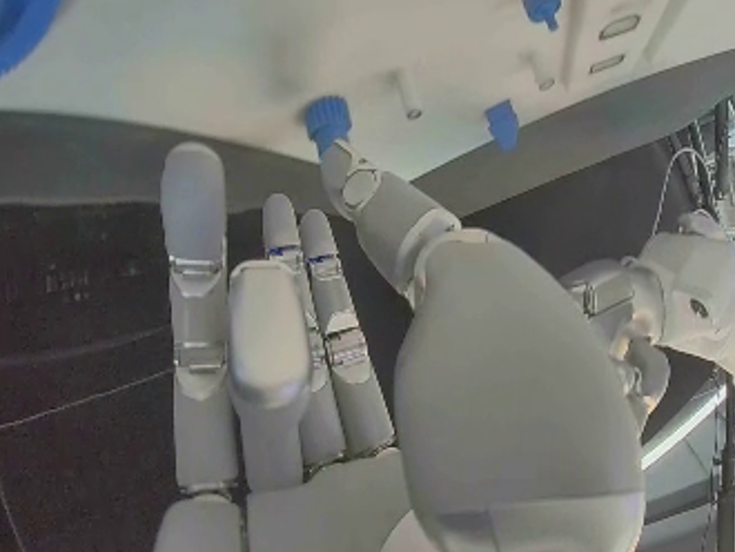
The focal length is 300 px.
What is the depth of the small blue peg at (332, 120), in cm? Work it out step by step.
True span ~ 2.1 cm
Edge pixels: (307, 135), (348, 112)
Span in pixels = sqrt((348 - 307)**2 + (135 - 112)**2) = 47 px
Distance from the camera = focal length * true span / span in pixels = 300 * 2.1 / 47 = 13.4 cm
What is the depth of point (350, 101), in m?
0.139
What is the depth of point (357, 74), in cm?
12.1
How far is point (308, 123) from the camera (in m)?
0.132
